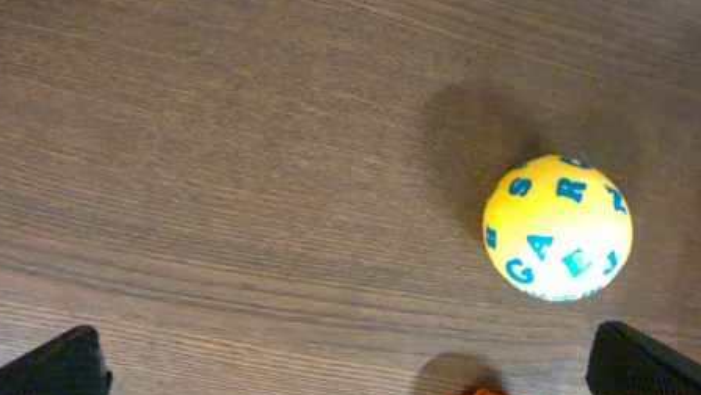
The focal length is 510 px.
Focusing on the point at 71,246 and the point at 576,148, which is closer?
the point at 71,246

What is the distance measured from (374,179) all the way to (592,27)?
15.3 cm

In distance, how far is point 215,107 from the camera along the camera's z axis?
25.5cm

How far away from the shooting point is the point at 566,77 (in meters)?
0.279

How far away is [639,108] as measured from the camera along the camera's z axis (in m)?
0.284

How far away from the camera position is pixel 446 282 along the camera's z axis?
26.9 cm

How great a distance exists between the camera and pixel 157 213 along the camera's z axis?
251 millimetres

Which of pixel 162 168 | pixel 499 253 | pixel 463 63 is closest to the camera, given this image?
pixel 499 253

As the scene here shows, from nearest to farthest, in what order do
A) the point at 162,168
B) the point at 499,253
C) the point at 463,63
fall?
the point at 499,253 < the point at 162,168 < the point at 463,63

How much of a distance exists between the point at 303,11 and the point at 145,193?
0.122 metres

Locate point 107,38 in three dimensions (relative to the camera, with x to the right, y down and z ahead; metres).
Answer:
(-0.121, -0.079, 0.249)

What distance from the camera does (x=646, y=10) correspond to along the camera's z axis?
0.938 feet

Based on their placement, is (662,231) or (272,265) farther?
(662,231)

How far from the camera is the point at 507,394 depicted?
0.272 m

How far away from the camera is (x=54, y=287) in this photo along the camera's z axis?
245 mm

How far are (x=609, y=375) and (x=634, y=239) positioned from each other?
0.729ft

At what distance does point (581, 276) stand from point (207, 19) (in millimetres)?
214

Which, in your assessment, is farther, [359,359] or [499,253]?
[359,359]

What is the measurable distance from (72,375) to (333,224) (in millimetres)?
180

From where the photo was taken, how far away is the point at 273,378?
257 millimetres

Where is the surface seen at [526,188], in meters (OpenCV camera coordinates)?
(0.077, -0.004, 0.223)

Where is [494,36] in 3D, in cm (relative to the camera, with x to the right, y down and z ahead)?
(7.9, -8.8, 27.4)

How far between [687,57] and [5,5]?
0.368 meters
